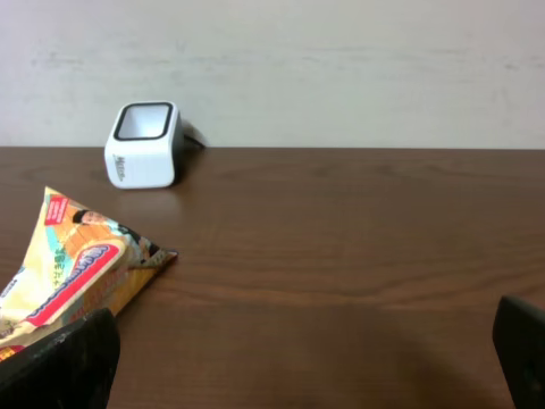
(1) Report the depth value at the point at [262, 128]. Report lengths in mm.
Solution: 595 millimeters.
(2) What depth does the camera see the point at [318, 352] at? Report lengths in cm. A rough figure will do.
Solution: 27 centimeters.
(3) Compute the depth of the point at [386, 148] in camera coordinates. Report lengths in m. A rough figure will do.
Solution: 0.58 meters.
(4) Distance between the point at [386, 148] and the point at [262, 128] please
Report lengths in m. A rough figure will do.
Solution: 0.20 meters.
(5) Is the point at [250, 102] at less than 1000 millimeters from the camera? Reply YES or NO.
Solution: YES.
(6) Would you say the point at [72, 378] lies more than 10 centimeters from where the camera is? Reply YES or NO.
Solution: NO.
